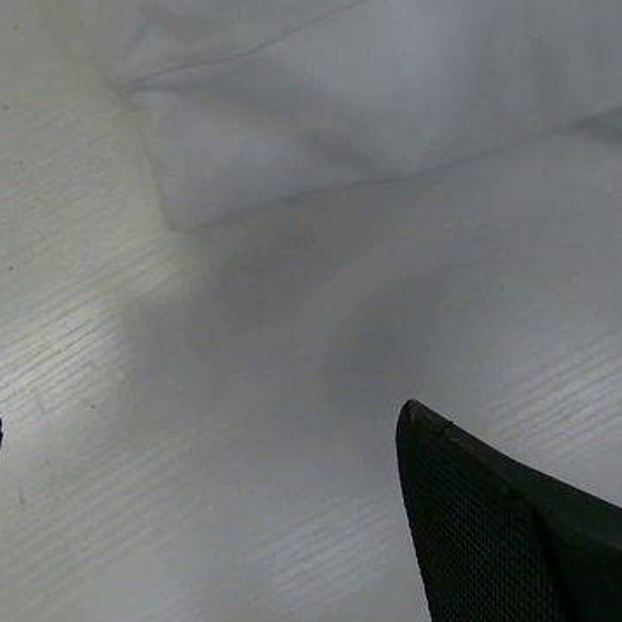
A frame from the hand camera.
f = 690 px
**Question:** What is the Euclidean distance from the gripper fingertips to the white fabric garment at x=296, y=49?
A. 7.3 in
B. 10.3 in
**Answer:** A

